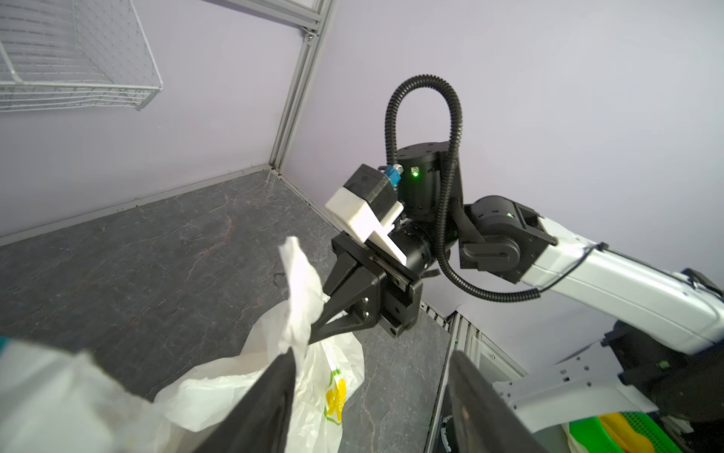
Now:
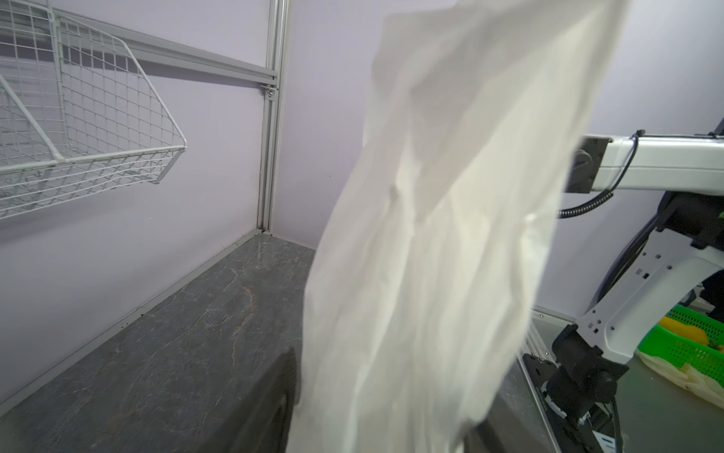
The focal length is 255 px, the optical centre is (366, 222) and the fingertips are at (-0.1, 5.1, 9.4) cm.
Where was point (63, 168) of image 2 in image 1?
[26, 88]
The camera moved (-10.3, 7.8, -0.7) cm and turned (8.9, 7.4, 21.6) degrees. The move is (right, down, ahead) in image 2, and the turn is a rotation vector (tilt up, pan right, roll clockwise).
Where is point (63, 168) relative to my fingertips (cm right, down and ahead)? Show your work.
Same point in image 1: (26, 88)
Lens distortion: small
With the camera's turn undone = (26, 88) rotated by (-8.9, -7.4, -21.6) degrees = (-96, 272)
Disparity in x = -96 − 63 = -159 px
Pixels from centre = -96 − 366 = -462 px
Depth = (focal length × move right − pixels from centre × move ahead) ÷ disparity = (255 × (-10.3) − (-462) × (-0.7)) ÷ (-159) = (-2626.5 − 323.4) ÷ (-159) = -2949.9 ÷ (-159) = 18.6 cm
Right of the camera ≈ -22.1 cm
Down from the camera ≈ -3.7 cm
Offset = (right, down, depth) − fingertips = (-22.1, -3.7, 18.6) − (-0.1, 5.1, 9.4) = (-22.0, -8.8, 9.2) cm
Is that point where the fingertips would close? no
